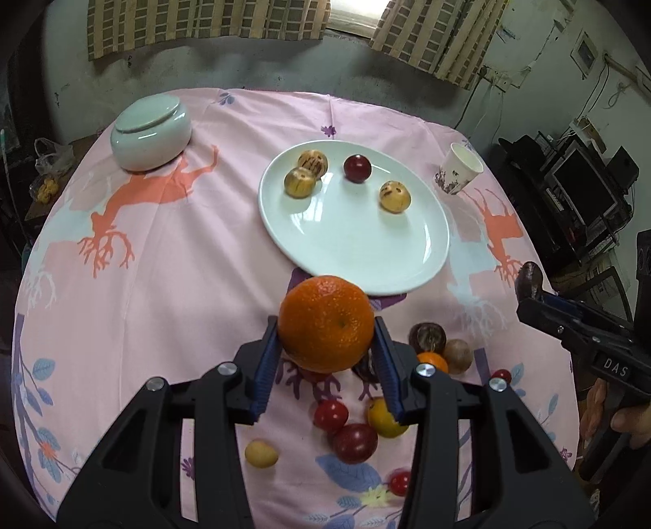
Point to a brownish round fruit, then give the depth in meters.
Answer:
(458,356), 0.232 meters

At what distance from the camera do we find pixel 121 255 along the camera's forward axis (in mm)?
222

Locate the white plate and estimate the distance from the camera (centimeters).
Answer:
[354,252], 29.8 centimeters

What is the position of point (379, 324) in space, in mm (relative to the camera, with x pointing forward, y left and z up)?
(109, -24, -30)

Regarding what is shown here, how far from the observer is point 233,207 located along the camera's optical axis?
0.963ft

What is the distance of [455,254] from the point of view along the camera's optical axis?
34.6 centimetres

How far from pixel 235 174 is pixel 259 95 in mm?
258

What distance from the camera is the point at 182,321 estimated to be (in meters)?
0.21

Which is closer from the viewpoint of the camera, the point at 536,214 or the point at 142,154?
the point at 142,154

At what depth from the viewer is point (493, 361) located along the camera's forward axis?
0.881ft

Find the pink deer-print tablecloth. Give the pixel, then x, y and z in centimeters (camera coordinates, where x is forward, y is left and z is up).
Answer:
(163,265), at (23.5, 17.9, -0.7)

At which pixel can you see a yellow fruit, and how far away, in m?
(383, 417), 0.187 m

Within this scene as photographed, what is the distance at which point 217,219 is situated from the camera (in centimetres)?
27.8

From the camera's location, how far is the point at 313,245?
0.949ft

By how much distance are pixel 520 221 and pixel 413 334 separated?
43.0 centimetres

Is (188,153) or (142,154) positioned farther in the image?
(188,153)

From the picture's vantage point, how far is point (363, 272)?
0.939 ft

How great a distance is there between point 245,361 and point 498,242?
45.7 centimetres

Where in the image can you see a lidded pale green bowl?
[151,130]

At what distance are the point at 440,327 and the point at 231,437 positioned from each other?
10.20 inches

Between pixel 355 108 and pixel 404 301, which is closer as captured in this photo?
pixel 404 301

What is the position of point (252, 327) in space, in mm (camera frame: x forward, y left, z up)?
(230, 72, -67)
